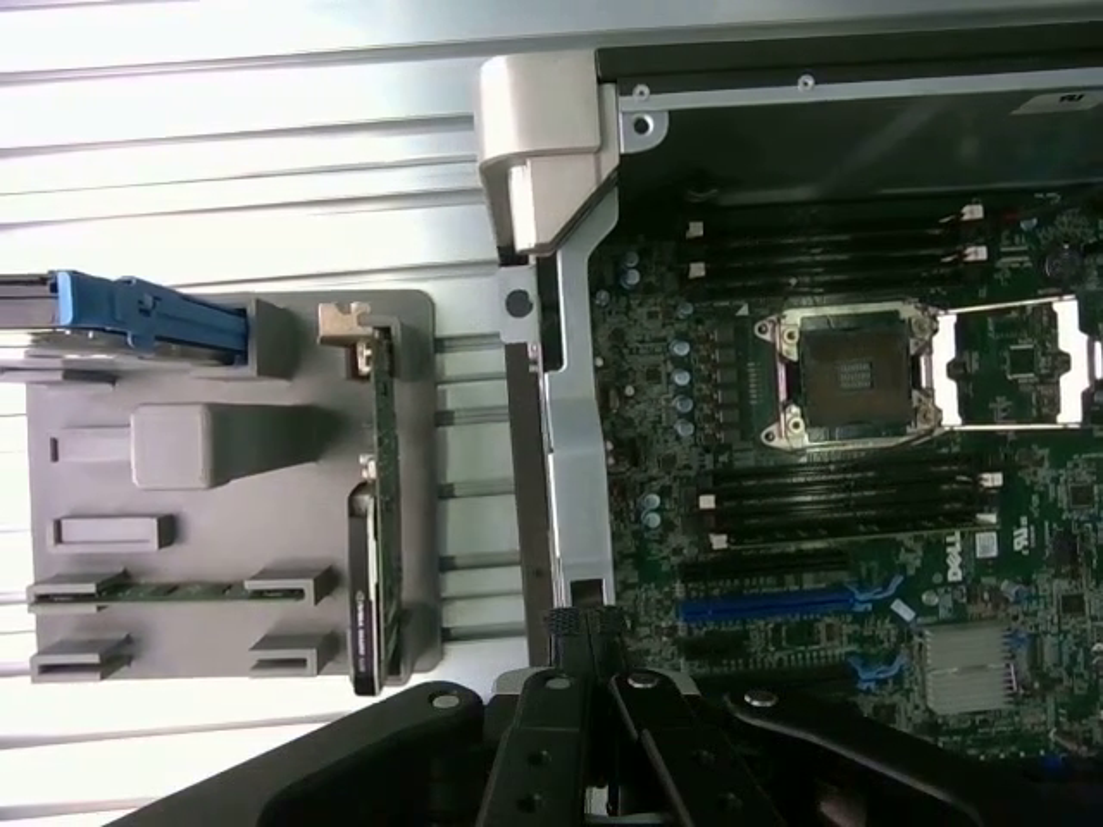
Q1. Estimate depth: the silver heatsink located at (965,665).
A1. Seen from the camera, the silver heatsink located at (965,665) lies at a depth of 35.4 centimetres.

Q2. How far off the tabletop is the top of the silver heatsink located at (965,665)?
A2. The top of the silver heatsink located at (965,665) is 2.1 centimetres above the tabletop.

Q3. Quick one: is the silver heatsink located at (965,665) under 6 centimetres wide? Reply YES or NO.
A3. YES

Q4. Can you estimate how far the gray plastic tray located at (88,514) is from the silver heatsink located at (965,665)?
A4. The direct distance between the silver heatsink located at (965,665) and the gray plastic tray located at (88,514) works out to 47.4 centimetres.

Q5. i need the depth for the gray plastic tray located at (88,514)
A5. The range from the camera to the gray plastic tray located at (88,514) is 36.1 centimetres.

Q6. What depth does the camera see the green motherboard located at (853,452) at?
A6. The green motherboard located at (853,452) lies at roughly 35.4 centimetres from the camera.

